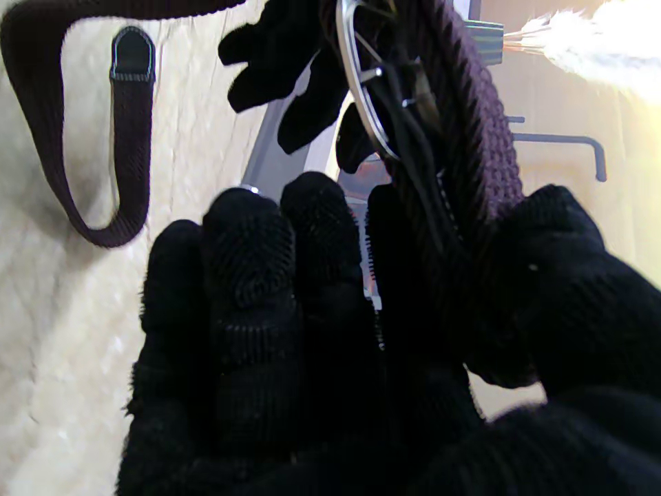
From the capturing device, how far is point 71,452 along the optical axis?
0.993ft

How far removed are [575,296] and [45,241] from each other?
0.971 feet

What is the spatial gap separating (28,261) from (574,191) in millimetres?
528

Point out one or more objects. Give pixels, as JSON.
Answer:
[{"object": "metal ring buckle", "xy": [354, 89]}]

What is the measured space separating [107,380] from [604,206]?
54.7 cm

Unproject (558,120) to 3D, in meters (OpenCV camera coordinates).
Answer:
(0.303, -0.169, 0.488)

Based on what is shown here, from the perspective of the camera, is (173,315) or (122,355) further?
(122,355)

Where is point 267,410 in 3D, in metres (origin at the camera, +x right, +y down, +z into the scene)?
(-0.013, 0.034, 0.078)

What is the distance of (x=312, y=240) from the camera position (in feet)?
0.31

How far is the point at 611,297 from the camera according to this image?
0.06 meters

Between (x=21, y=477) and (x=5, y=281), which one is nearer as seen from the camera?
(x=5, y=281)

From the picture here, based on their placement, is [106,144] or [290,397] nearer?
[290,397]

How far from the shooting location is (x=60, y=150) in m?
0.24

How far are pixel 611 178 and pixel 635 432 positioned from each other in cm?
50.4

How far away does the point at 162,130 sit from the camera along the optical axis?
1.163 feet

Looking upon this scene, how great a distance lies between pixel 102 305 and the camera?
12.28 inches

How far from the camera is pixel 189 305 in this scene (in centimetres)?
9.4

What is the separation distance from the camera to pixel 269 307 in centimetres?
8.3
